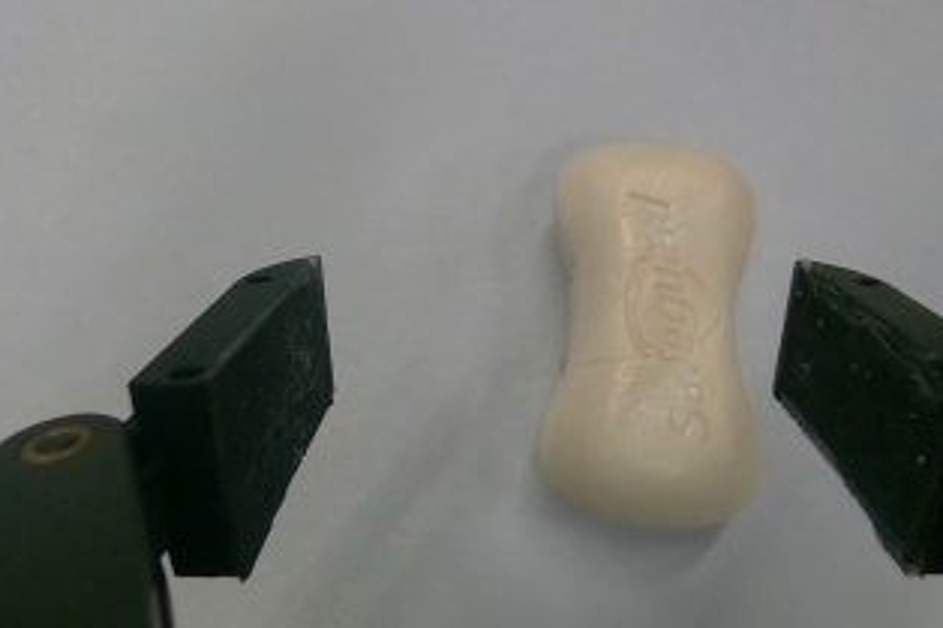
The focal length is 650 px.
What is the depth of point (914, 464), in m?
0.077
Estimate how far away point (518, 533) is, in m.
0.163
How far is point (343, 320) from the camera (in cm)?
17.4
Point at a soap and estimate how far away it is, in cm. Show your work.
Pixel: (653, 329)
Edges: (647, 145), (647, 524)
Span in pixels = 524 - 145 = 379 px
Physical span: about 8.8 cm
Distance = focal length * physical span / span in pixels = 650 * 8.8 / 379 = 15.1 cm
